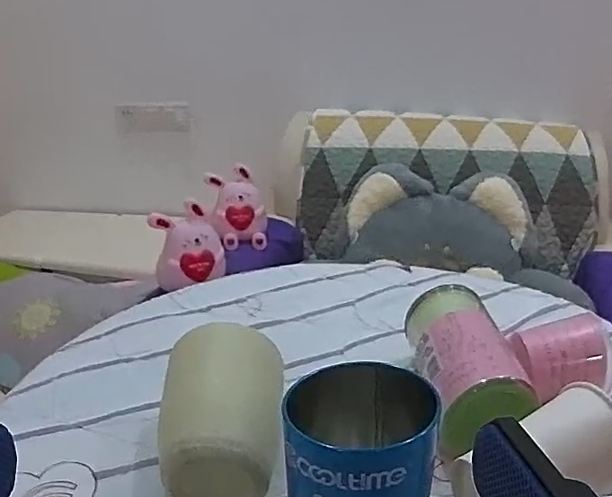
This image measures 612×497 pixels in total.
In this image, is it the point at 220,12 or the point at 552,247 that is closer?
the point at 552,247

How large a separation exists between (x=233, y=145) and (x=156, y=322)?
1.03 metres

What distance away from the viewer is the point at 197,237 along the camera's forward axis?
85.5cm

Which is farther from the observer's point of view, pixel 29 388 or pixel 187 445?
pixel 29 388

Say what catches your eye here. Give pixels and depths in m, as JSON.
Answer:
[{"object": "pink cup", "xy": [568, 350], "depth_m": 0.352}, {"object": "cream cup", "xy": [219, 418], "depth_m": 0.280}]

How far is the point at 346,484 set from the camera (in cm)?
19.4

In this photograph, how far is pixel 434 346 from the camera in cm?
36.2

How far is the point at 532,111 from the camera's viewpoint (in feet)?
3.97

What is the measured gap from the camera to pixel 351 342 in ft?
1.53

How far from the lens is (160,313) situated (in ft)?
1.71

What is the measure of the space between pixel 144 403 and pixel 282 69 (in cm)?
113.1

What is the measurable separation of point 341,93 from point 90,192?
0.87 meters

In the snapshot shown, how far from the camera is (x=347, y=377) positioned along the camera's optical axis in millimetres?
246

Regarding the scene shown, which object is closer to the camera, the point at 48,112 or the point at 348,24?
the point at 348,24

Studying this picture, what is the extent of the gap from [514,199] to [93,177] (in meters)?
1.25

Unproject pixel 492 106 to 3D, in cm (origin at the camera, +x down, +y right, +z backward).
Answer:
(-33.4, 44.6, -123.5)

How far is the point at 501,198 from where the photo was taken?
3.385ft

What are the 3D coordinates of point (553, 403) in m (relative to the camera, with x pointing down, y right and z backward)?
(0.084, 0.140, -0.279)
